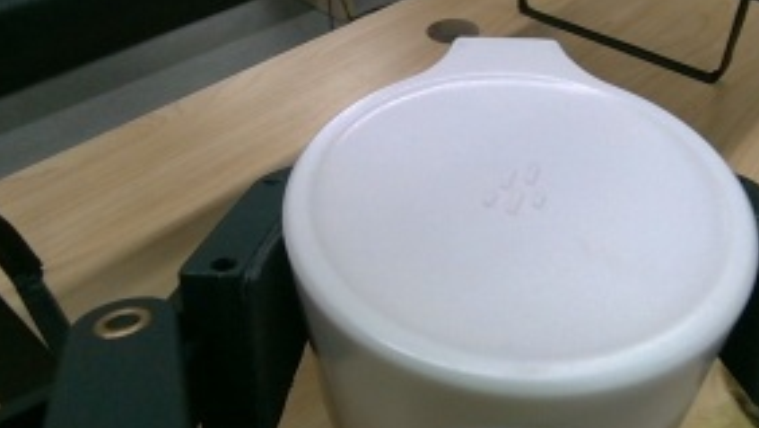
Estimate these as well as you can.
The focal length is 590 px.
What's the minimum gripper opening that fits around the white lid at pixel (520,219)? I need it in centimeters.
approx. 5.8 centimeters
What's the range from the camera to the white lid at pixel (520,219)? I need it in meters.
approx. 0.073 meters
